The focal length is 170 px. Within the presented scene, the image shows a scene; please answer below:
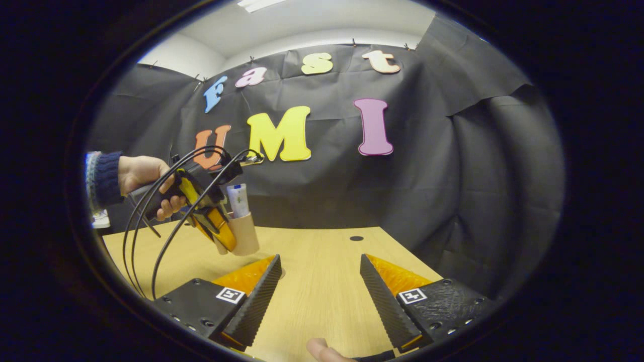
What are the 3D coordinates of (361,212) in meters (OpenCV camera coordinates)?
(0.124, 0.104, 0.520)

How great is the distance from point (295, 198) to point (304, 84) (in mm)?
493

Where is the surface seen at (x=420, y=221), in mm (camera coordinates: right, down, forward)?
(359, 156, 505)

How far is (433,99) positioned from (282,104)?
23.44 inches

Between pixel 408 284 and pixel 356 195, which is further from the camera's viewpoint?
pixel 356 195

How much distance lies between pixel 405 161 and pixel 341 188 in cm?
24.0

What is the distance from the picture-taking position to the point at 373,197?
0.509m

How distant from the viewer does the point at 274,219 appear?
1.782 feet

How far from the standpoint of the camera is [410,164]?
48.5 centimetres

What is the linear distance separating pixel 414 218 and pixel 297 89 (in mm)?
702

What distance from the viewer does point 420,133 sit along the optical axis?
0.459 meters

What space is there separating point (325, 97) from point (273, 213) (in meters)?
0.504

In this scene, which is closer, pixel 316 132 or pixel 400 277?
pixel 400 277

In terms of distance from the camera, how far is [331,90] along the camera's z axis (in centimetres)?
48.7

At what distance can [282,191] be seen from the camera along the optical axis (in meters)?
0.525

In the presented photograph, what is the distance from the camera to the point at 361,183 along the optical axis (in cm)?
50.8

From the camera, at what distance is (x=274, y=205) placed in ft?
1.753

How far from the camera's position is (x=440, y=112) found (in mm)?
435

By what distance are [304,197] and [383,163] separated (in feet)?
0.942

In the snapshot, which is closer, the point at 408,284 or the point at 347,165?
the point at 408,284

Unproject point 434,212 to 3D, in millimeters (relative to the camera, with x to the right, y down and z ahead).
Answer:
(411, 116, 489)
